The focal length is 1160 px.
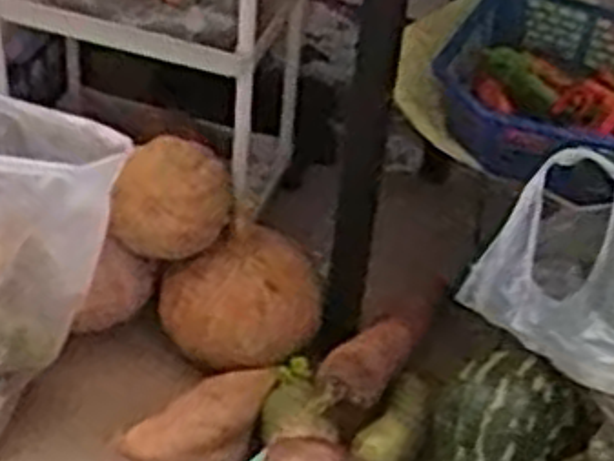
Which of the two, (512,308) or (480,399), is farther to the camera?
(480,399)

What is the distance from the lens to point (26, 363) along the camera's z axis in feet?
3.28

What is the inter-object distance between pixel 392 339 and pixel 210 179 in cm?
23.8

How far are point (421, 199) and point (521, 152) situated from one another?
1.279 feet

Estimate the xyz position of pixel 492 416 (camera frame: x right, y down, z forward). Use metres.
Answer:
(0.154, 0.154, 0.975)

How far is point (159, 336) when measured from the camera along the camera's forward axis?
109.9 centimetres

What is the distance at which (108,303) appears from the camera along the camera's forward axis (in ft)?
3.55

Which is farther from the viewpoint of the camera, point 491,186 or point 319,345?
point 491,186

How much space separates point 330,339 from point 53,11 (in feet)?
1.34

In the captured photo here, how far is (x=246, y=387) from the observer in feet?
3.42

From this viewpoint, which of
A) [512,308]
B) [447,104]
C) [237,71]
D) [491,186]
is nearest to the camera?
[512,308]

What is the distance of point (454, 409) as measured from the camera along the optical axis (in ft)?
3.29

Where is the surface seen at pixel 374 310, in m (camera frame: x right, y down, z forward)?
(0.068, 0.081, 1.175)

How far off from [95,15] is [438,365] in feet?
1.50

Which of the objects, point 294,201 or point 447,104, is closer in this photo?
point 447,104

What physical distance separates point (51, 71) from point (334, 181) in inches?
13.90

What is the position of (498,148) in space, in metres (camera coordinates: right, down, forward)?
(0.153, -0.066, 0.932)

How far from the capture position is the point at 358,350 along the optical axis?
1036 mm

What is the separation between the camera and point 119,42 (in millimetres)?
1077

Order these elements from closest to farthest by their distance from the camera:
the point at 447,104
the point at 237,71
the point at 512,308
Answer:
the point at 512,308
the point at 447,104
the point at 237,71

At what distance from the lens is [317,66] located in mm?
1391

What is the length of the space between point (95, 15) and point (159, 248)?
23.0 centimetres

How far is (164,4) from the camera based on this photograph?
1.06m
